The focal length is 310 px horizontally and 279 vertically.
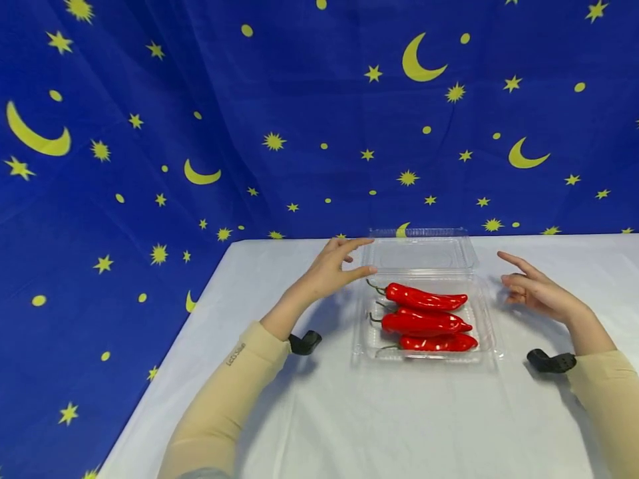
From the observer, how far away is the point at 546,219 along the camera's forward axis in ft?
2.03

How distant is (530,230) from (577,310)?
0.962ft

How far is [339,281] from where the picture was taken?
46.2cm

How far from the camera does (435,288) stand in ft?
1.89

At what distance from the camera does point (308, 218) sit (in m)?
0.72

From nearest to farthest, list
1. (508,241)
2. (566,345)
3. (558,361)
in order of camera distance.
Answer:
1. (558,361)
2. (566,345)
3. (508,241)

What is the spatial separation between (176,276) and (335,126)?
16.45 inches

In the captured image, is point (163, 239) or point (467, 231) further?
point (467, 231)

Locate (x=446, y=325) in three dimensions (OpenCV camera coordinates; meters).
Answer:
(0.190, 0.145, 0.454)

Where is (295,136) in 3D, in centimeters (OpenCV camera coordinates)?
(-4.2, -20.6, 57.5)

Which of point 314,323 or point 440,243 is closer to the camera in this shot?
point 314,323

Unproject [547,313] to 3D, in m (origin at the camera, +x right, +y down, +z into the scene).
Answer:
(0.371, 0.135, 0.474)

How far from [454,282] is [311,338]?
0.30 m

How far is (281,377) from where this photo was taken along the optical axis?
20.84 inches

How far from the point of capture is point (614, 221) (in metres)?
0.60

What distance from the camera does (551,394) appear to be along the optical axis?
1.368 ft

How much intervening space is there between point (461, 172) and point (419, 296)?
11.52 inches

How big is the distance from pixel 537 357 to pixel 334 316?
33.8 cm

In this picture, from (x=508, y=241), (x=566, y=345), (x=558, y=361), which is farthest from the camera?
(x=508, y=241)

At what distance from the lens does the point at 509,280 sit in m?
0.47

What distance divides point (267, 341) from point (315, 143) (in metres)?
0.39

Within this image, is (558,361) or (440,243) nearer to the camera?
(558,361)

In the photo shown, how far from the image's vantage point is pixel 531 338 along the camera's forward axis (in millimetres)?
492
